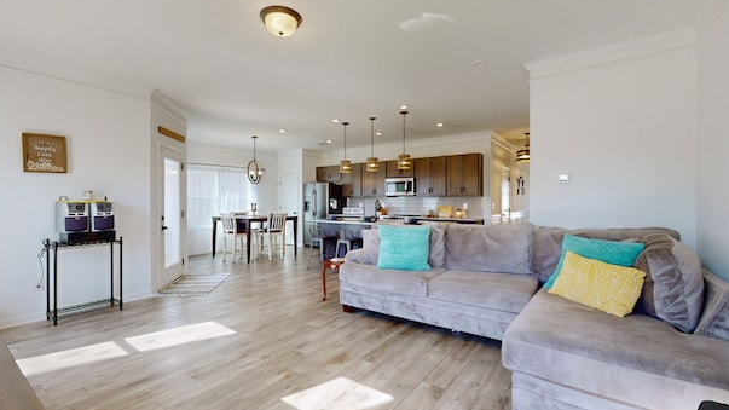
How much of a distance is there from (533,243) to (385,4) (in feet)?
8.30

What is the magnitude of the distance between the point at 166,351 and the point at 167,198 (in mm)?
2790

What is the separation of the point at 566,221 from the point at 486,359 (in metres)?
1.74

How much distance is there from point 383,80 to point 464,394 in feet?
10.8

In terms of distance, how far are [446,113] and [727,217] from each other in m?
3.65

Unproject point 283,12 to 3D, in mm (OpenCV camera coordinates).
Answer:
(-594, -1407, 2391)

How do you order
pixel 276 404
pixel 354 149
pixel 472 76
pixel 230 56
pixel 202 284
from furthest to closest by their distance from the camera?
pixel 354 149 > pixel 202 284 > pixel 472 76 > pixel 230 56 > pixel 276 404

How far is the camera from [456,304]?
3.07 metres

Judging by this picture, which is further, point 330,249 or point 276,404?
point 330,249

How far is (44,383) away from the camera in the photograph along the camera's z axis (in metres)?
2.24

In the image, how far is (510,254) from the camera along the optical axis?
11.1 ft

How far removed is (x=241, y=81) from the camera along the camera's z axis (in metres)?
3.91

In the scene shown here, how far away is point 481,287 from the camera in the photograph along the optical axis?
297 cm

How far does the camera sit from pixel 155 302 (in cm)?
402

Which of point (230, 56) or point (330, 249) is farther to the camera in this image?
point (330, 249)

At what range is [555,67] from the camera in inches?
137

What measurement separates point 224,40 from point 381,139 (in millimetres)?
5112

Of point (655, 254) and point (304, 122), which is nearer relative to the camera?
point (655, 254)

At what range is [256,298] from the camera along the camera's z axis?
4260 mm

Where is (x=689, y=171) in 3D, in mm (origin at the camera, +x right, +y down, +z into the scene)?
(2844, -300, 2984)

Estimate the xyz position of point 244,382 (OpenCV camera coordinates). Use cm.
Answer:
(-84, 124, 231)

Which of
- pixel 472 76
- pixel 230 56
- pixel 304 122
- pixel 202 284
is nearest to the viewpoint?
pixel 230 56

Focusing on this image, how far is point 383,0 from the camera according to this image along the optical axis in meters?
2.36
